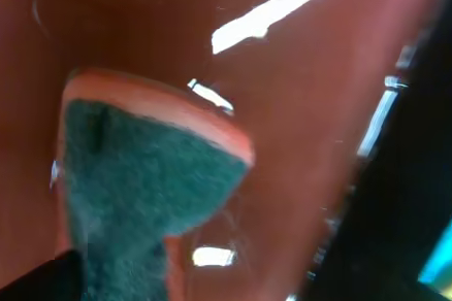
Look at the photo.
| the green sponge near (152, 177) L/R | Left. |
